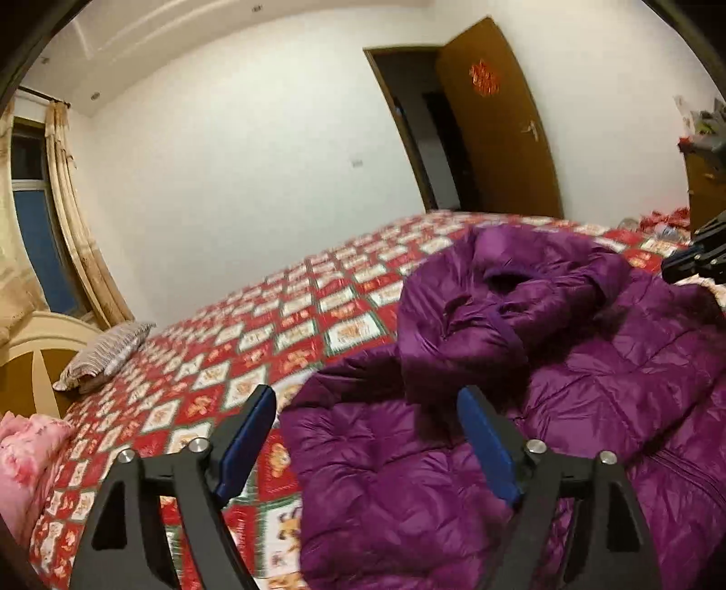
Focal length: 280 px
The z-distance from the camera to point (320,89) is 163.7cm.
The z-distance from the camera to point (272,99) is 156.0cm.
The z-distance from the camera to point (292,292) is 78.1cm.
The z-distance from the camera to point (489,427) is 7.9cm.
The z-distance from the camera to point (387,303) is 47.8cm.
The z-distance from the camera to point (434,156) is 364.8cm.
